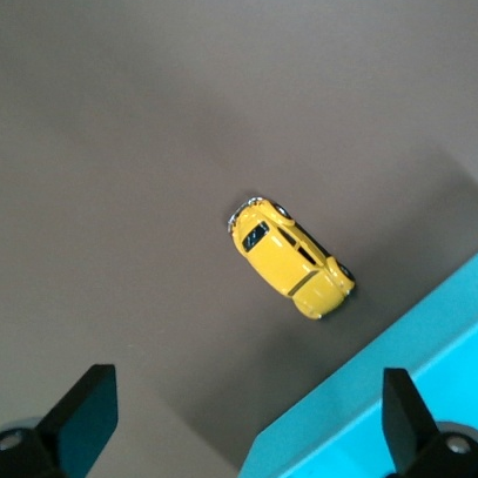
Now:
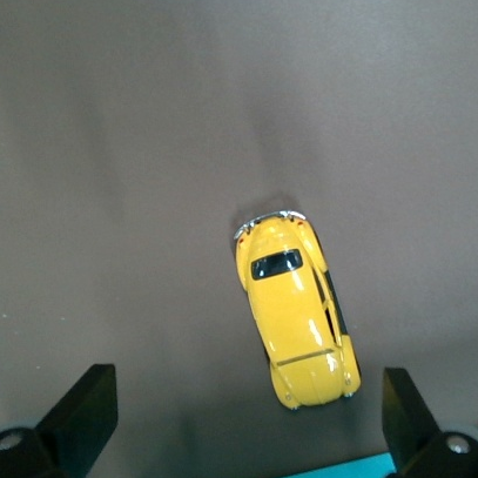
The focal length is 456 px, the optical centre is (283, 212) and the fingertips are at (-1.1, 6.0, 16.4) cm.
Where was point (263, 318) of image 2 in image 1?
[264, 272]
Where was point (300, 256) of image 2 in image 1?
[266, 224]
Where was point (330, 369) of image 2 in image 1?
[329, 282]
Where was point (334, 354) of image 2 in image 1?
[322, 272]
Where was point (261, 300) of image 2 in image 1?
[257, 261]
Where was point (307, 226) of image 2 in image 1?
[265, 203]
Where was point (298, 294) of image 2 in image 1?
[278, 247]
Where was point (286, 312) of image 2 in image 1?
[276, 262]
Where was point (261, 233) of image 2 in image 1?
[240, 221]
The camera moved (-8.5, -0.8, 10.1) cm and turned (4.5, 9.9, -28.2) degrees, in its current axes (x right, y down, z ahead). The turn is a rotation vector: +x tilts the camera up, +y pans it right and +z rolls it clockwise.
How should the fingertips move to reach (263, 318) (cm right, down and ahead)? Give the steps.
Match in image 1: (264, 272)
Lens distortion: small
Corrected for the turn = (264, 272) rotated by (-4.5, -9.9, 28.2) degrees = (150, 273)
Parallax in x = 150 - 263 = -113 px
Pixels from centre = 150 - 283 = -133 px
Depth = (focal length * move right - pixels from centre * move ahead) / parallax = (456 * (-8.5) - (-133) * 10.1) / (-113) = (-3876 - (-1343.3)) / (-113) = -2532.7 / (-113) = 22.4 cm
Right of the camera = (x - centre x) * depth / focal length = (263 - 283) * 22.4 / 456 = -1.0 cm
Down from the camera = (y - centre y) * depth / focal length = (318 - 212) * 22.4 / 456 = 5.2 cm
Offset = (right, down, depth) - fingertips = (-1.0, 5.2, 22.4) - (-1.1, 6.0, 16.4) = (0.1, -0.8, 6.0) cm
Between the fingers? no
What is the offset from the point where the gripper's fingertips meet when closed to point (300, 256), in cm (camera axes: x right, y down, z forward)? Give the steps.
Match in image 1: (266, 224)
Lens distortion: small
Corrected for the turn = (266, 224) rotated by (-4.5, -9.9, 28.2) degrees = (176, 230)
Parallax in x = 176 - 300 = -124 px
Pixels from centre = 176 - 283 = -107 px
Depth = (focal length * move right - pixels from centre * move ahead) / parallax = (456 * (-8.5) - (-107) * 10.1) / (-124) = (-3876 - (-1080.7)) / (-124) = -2795.3 / (-124) = 22.5 cm
Right of the camera = (x - centre x) * depth / focal length = (300 - 283) * 22.5 / 456 = 0.8 cm
Down from the camera = (y - centre y) * depth / focal length = (256 - 212) * 22.5 / 456 = 2.2 cm
Offset = (right, down, depth) - fingertips = (0.8, 2.2, 22.5) - (-1.1, 6.0, 16.4) = (1.9, -3.8, 6.1) cm
Between the fingers? no
